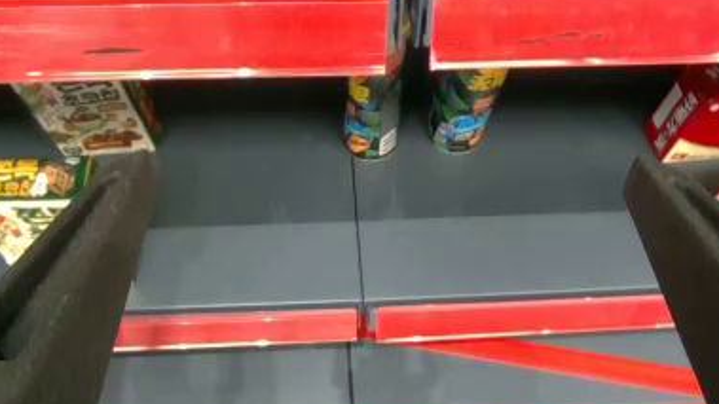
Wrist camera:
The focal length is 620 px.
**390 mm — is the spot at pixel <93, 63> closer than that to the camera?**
yes

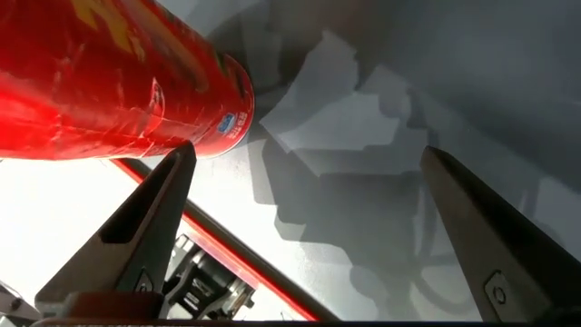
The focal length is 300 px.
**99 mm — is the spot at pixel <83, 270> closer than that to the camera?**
yes

